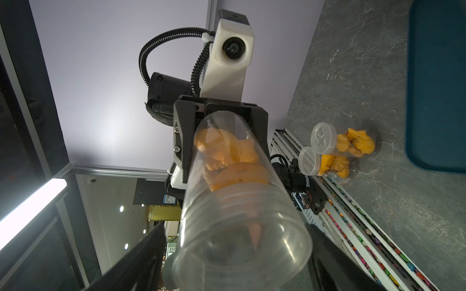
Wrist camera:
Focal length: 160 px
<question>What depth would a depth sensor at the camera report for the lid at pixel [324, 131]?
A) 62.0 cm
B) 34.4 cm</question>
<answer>B)</answer>
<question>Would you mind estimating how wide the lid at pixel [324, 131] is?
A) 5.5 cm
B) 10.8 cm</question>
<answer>A)</answer>
